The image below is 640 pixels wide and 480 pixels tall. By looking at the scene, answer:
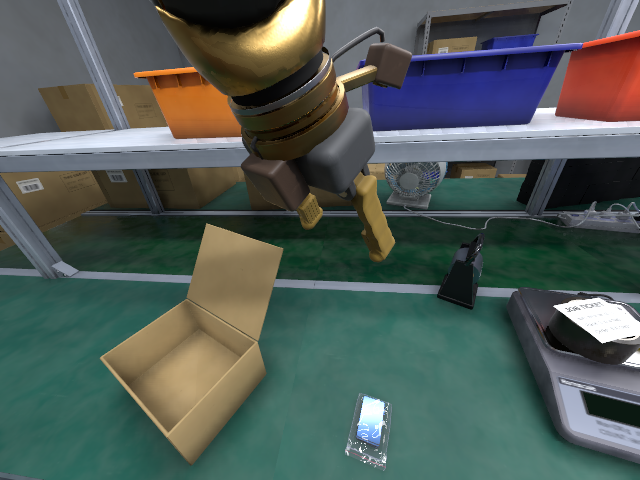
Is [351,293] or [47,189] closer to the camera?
[351,293]

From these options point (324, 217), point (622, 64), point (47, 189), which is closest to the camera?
point (622, 64)

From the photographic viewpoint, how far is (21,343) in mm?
524

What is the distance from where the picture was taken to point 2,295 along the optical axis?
66.8 cm

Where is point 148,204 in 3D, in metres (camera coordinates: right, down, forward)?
(-0.771, -0.160, 1.086)

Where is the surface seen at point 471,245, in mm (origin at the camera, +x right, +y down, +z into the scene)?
(333, 12, 530)

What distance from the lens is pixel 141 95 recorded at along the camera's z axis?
1800mm

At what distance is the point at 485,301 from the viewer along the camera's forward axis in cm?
55.6

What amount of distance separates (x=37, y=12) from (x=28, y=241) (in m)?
2.220

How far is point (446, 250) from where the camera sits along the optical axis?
749 mm

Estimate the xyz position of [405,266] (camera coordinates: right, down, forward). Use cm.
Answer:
(24.5, 7.6, 69.1)

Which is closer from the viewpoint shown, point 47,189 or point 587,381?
point 587,381

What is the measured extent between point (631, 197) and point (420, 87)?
122.1cm

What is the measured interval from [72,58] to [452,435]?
10.279 feet

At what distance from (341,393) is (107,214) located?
4.362 ft

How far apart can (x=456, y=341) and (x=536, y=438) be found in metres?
0.160

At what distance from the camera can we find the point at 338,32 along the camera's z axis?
274.2 cm

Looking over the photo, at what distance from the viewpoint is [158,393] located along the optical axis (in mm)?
413

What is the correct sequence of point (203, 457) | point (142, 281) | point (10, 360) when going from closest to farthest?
point (203, 457) < point (10, 360) < point (142, 281)

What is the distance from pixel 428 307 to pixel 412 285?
7.5 centimetres

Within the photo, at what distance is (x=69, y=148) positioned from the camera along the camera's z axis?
0.531 meters

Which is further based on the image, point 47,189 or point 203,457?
point 47,189

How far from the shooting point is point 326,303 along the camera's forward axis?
0.577 meters
